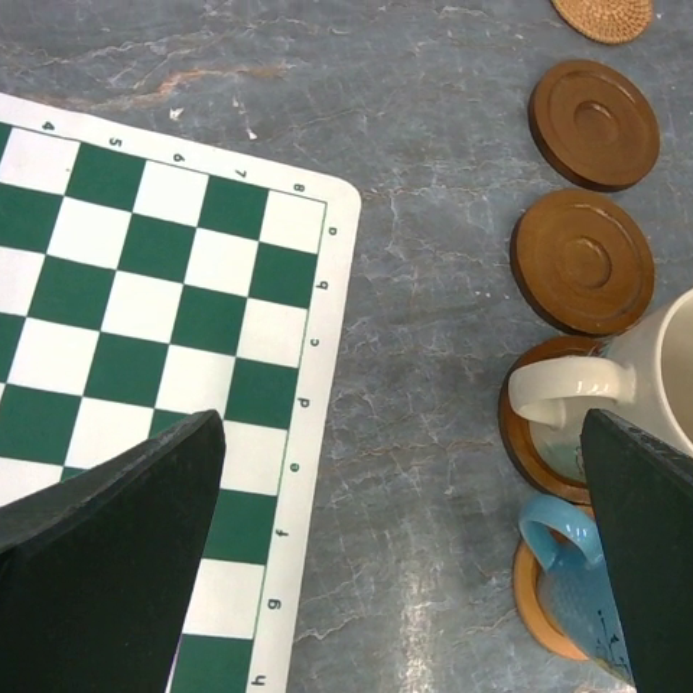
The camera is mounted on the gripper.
**Question:** For someone standing behind the camera and looking the same way, is the blue mug to their right or left?
**Answer:** right

**Question:** Is it true that the blue mug is anywhere but the left half of the image?
**Answer:** yes

